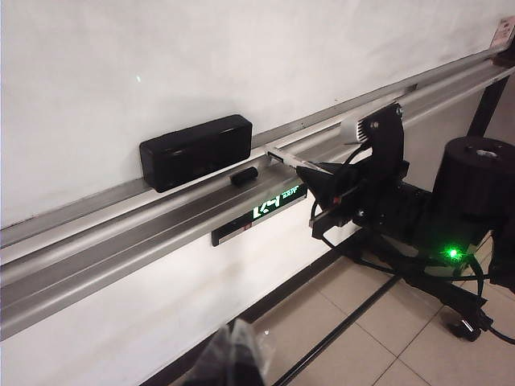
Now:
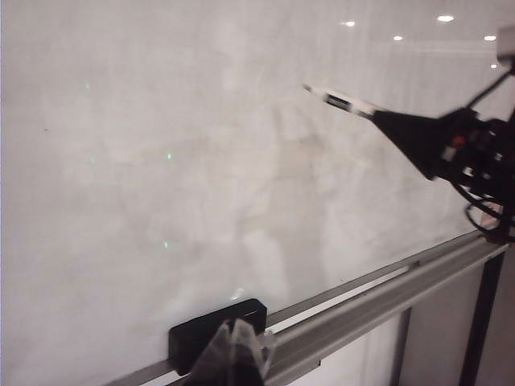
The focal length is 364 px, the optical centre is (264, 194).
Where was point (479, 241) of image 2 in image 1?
[485, 64]
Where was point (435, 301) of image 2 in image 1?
[422, 136]
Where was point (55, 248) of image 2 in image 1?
out of view
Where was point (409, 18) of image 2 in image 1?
out of view
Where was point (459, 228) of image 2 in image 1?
[468, 46]
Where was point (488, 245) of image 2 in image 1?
[493, 68]
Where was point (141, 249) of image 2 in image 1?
[81, 35]
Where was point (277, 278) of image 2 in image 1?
[263, 92]
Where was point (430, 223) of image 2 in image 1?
[438, 37]
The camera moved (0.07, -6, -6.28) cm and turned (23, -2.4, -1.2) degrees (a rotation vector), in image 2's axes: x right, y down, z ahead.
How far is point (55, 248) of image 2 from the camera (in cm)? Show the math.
Match in image 1: out of view, so can't triangulate
Depth ≈ 31.7 cm
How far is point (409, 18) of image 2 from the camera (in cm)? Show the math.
Match in image 1: out of view, so can't triangulate
Depth ≈ 54.5 cm
